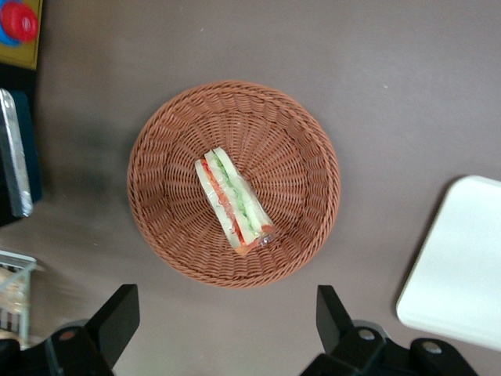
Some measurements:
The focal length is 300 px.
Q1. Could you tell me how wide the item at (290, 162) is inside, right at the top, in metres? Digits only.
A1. 0.273

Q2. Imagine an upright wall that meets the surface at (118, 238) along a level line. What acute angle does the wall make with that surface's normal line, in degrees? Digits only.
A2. 0

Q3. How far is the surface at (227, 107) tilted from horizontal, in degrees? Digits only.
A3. 59

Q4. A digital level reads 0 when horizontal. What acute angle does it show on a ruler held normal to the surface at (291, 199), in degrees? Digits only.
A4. 85

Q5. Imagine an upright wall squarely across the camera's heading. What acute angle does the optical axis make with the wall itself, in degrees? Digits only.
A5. 15

